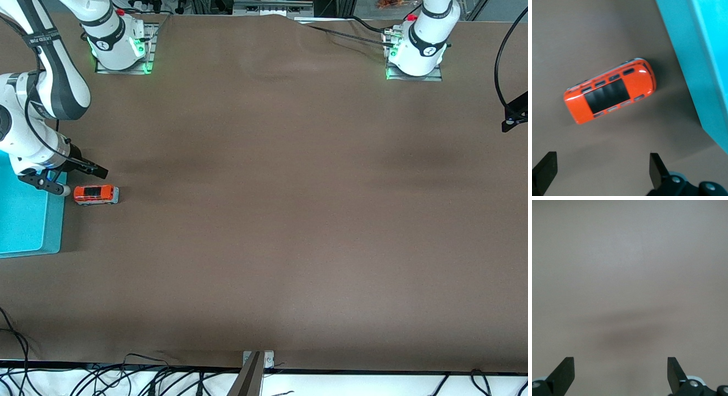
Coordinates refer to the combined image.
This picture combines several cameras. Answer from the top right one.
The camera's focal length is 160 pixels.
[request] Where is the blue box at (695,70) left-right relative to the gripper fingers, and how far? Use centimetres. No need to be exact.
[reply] About 10 centimetres to the right.
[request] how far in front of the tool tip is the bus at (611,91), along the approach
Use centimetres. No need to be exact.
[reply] About 3 centimetres along the axis.
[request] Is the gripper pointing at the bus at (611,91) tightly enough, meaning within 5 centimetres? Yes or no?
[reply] no
